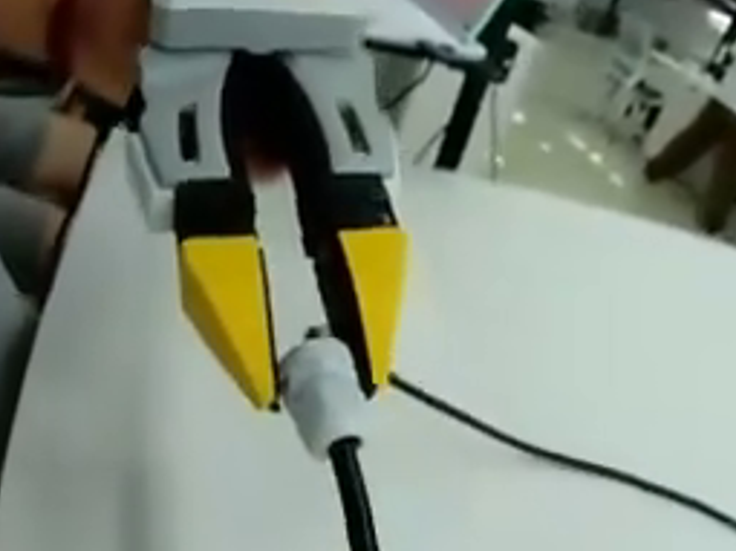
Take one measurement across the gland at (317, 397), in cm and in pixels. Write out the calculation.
Physical size: about 2.0 cm
Endpoints: (288, 415), (356, 375)
Apparent size = sqrt((356 - 288)^2 + (415 - 375)^2) = 79 px
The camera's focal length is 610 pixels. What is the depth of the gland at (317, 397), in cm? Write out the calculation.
Distance = focal length * physical size / apparent size = 610 * 2.0 / 79 = 15.4 cm
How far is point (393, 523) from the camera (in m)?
0.316
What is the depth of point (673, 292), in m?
0.632
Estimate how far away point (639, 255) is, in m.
0.674
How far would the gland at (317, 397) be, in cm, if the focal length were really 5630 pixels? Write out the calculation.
Distance = focal length * physical size / apparent size = 5630 * 2.0 / 79 = 142.5 cm
